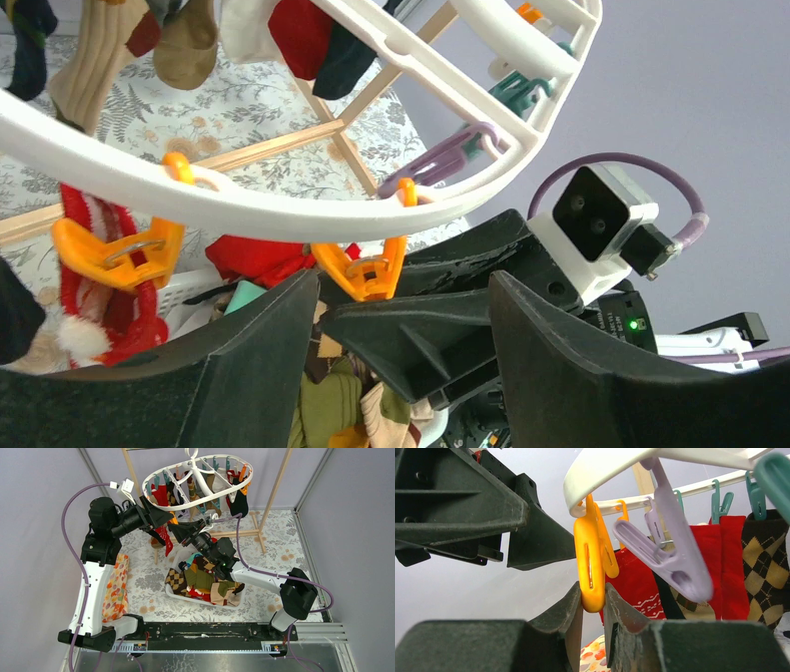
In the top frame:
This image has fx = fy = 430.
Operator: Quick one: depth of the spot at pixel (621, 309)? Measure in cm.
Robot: 27.1
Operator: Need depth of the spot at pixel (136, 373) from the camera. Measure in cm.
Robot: 6.3
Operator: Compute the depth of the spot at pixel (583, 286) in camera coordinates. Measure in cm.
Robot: 22.4
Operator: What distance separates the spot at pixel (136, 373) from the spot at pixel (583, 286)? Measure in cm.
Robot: 21.2
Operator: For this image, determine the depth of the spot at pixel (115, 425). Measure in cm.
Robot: 5.2
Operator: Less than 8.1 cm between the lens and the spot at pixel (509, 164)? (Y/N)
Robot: N
